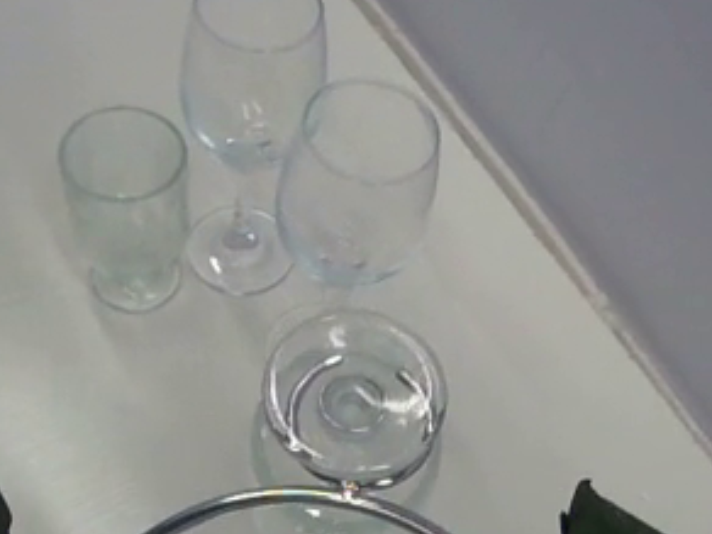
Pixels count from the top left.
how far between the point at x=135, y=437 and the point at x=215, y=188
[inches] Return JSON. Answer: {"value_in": 7.6}
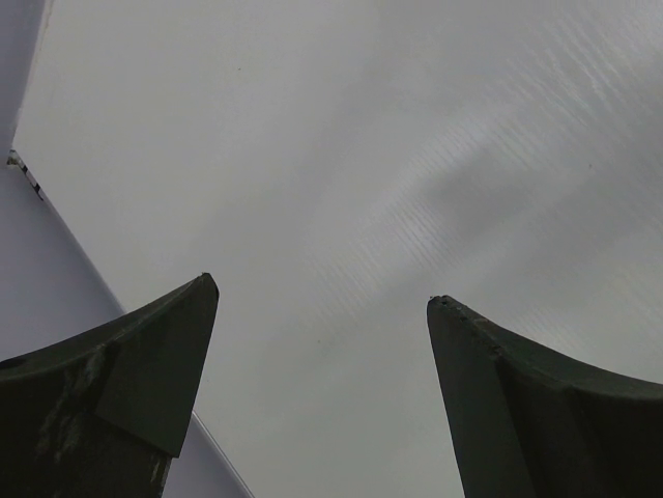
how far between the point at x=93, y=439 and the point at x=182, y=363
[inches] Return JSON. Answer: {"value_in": 1.6}
